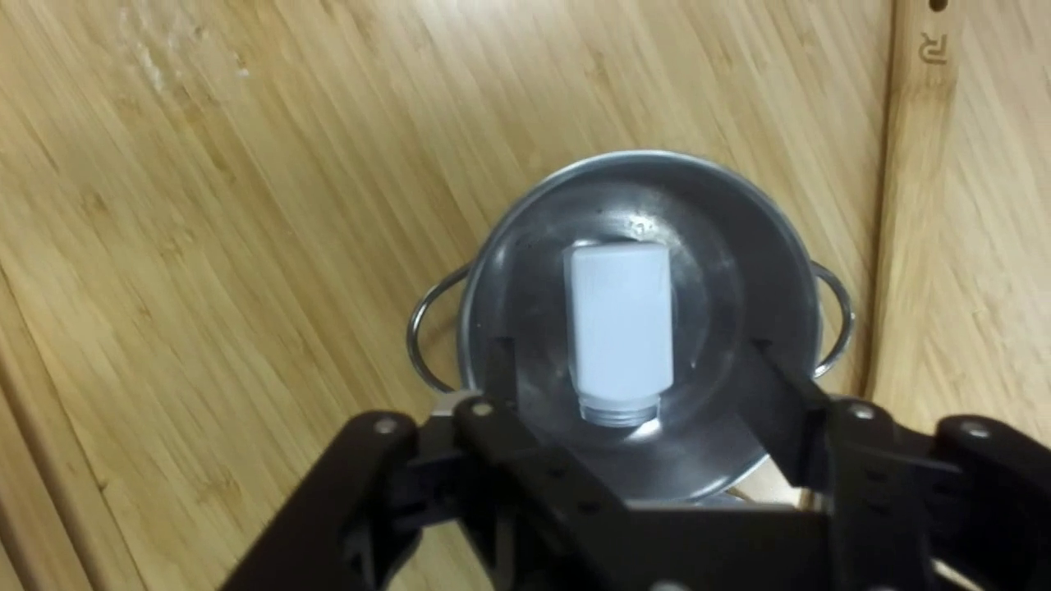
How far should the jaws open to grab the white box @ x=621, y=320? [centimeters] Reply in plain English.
3 centimetres
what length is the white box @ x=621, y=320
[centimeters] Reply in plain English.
My estimate is 7 centimetres.
